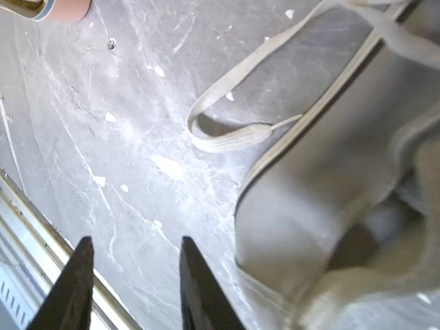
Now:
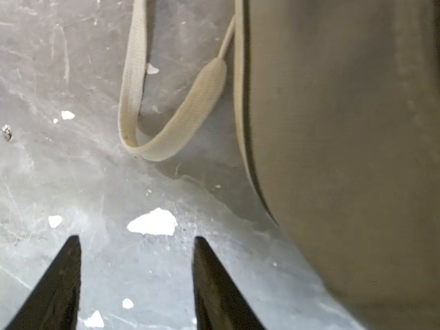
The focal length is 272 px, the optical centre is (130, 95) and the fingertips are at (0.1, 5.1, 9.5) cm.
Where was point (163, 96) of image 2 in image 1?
[224, 115]
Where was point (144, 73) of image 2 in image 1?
[224, 95]
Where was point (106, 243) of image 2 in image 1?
[133, 153]
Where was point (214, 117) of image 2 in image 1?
[243, 152]
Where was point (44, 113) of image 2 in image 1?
[144, 56]
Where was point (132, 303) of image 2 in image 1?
[127, 190]
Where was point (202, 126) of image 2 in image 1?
[232, 152]
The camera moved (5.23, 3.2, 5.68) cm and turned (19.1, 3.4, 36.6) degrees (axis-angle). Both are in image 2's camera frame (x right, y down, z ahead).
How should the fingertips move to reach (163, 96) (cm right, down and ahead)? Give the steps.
In image 1: (224, 115)
Lens distortion: small
Corrected for the turn = (224, 115) rotated by (-19.1, -3.4, -36.6) degrees = (233, 145)
Disparity in x = 233 − 163 = 70 px
Pixels from centre = 233 − 130 = 103 px
Depth = (focal length × move right − pixels from centre × move ahead) / disparity = (272 × 5.23 − 103 × 5.68) / 70 = (1422.56 − 585.04) / 70 = 837.52 / 70 = 12.0 cm
Right of the camera = (x − centre x) × depth / focal length = (163 − 130) × 12.0 / 272 = 1.5 cm
Down from the camera = (y − centre y) × depth / focal length = (96 − 95) × 12.0 / 272 = 0.0 cm
Offset = (right, down, depth) − fingertips = (1.5, 0.0, 12.0) − (0.1, 5.1, 9.5) = (1.4, -5.1, 2.5) cm
Is that point where the fingertips would close? no
